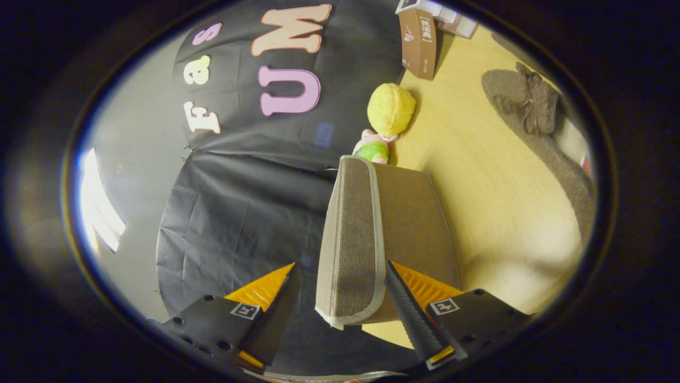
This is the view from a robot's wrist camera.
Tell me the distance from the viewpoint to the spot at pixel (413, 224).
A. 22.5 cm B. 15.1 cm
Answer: A
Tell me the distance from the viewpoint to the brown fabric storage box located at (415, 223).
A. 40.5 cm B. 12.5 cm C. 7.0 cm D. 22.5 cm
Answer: D
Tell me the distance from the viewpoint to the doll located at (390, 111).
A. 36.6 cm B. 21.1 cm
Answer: A
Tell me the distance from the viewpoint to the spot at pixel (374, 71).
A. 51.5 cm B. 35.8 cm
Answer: A
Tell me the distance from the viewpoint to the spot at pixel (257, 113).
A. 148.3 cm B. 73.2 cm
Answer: B
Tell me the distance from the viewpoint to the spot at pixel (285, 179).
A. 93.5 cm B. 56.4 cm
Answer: A
